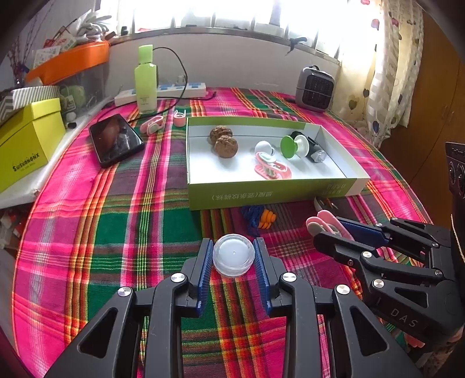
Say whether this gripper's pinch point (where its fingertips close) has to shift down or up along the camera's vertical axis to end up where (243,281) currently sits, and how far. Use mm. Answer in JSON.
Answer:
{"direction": "down", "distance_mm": 34}

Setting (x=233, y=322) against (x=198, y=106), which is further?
(x=198, y=106)

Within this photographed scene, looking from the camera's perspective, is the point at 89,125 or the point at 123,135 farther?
the point at 89,125

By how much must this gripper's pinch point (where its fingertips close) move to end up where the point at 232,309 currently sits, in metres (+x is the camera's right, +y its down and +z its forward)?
(0.000, 0.051, -0.012)

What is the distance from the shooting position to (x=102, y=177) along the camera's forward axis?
190 millimetres

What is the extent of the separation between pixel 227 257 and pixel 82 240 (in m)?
0.154

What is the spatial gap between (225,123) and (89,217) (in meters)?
0.228

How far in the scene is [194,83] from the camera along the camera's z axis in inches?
16.94

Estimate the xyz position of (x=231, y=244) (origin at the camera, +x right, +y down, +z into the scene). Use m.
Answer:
(-0.001, 0.030, 0.114)

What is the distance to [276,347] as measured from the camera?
0.098 meters

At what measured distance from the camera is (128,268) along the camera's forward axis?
0.417 feet

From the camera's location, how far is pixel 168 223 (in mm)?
162

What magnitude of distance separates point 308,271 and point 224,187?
4.27 inches

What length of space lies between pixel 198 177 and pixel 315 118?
15.54 inches

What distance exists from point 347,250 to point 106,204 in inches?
9.22

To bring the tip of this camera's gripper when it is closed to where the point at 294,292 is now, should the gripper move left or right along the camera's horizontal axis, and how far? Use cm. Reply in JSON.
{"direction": "right", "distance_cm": 2.8}

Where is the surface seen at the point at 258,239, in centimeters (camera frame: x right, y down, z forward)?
(1.7, 2.7, 11.4)

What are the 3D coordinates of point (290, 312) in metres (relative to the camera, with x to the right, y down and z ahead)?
(0.024, 0.047, 0.060)

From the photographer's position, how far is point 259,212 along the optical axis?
0.162 metres

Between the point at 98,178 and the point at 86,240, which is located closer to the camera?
the point at 86,240

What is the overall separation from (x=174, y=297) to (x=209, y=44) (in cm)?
68.5

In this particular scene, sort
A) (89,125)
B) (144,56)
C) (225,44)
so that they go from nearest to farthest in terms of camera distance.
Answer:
(144,56), (89,125), (225,44)

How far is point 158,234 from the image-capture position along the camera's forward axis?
0.154m

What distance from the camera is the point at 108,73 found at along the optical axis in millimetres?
402

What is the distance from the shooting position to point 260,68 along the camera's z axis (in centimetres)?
54.1

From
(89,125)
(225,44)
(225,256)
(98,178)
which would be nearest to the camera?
(225,256)

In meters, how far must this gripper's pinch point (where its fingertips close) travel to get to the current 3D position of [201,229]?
0.044
